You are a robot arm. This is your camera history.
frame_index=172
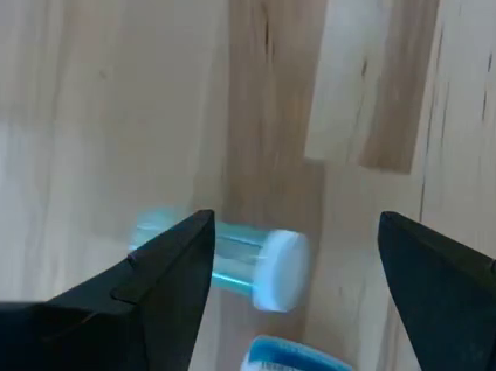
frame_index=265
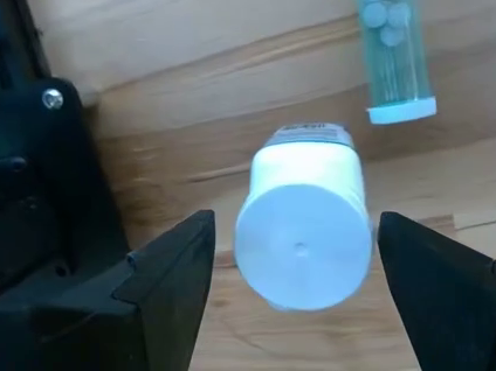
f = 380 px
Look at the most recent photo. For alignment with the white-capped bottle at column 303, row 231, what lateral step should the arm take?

0.002 metres to the left.

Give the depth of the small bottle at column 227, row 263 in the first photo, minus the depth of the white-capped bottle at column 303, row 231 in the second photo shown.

0.044 metres.

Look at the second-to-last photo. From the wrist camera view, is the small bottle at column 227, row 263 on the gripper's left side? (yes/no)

Yes.

